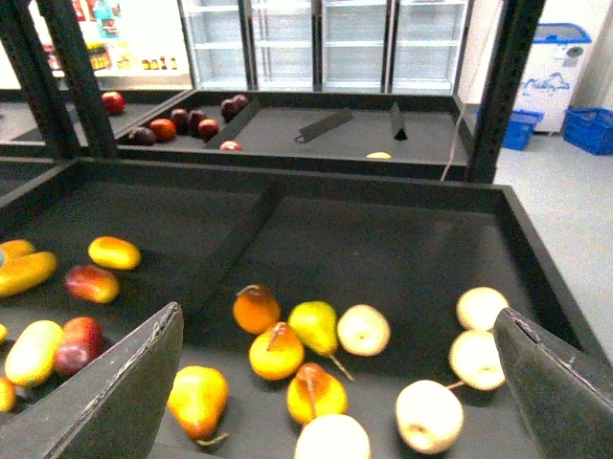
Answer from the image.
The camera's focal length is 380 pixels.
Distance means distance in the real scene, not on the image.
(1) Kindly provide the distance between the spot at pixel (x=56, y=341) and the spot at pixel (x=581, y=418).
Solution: 679 millimetres.
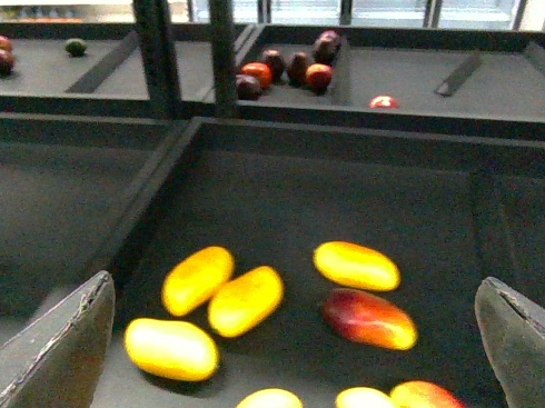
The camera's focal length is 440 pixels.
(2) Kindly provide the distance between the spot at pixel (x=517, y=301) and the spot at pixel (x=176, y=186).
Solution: 770 millimetres.
